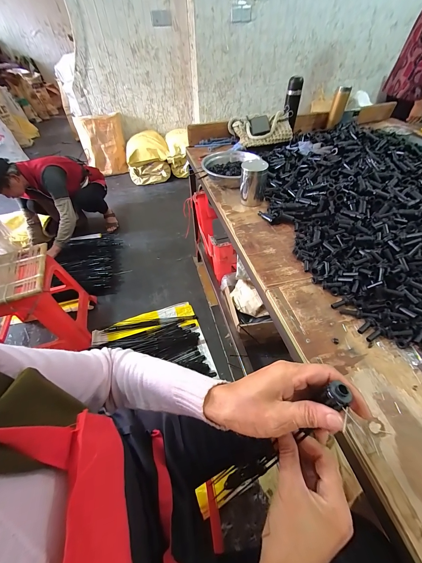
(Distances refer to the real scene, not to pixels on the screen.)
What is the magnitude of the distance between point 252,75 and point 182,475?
9.091 feet

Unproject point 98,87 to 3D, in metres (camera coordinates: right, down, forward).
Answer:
(-1.016, -1.749, 1.956)

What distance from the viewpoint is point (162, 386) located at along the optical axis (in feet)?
1.020

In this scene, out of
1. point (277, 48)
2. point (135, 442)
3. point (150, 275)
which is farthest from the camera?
point (277, 48)

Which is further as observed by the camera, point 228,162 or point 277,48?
point 277,48

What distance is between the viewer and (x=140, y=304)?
1.388 m

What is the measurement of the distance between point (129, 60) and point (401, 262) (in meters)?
2.526

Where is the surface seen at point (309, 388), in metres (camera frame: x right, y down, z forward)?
(0.095, 0.102, 0.235)

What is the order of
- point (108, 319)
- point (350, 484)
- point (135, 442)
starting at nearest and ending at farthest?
point (135, 442) → point (350, 484) → point (108, 319)

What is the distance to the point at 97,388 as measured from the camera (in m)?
0.350

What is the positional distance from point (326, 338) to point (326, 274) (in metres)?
0.148

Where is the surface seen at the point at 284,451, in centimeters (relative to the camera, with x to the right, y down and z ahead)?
(7.9, 18.3, 26.7)

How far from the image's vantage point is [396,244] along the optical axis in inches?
19.25

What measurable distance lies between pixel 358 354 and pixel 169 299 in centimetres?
111.3

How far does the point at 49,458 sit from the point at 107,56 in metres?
2.788

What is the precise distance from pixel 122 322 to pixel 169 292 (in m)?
0.314

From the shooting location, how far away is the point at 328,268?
530 mm

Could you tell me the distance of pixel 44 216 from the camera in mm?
1551

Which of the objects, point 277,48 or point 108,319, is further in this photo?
point 277,48

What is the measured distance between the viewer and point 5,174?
1.187 meters

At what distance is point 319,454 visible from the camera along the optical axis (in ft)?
0.851

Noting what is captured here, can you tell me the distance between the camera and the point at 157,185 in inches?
86.68

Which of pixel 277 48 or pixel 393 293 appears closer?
pixel 393 293
